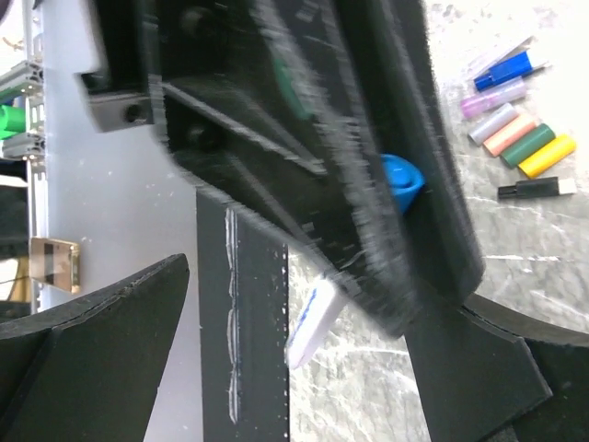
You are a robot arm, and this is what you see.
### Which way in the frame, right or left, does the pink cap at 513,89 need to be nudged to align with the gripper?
left

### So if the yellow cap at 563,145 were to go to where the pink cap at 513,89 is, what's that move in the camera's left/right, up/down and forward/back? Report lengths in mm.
21 to the left, 39 up, 16 forward

